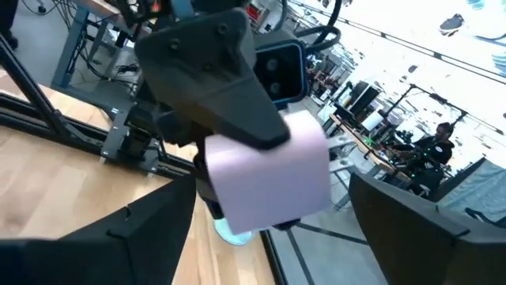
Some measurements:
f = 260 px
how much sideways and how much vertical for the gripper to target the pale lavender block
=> 0.4 cm left / 1.0 cm up
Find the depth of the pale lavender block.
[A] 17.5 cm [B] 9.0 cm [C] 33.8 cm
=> B
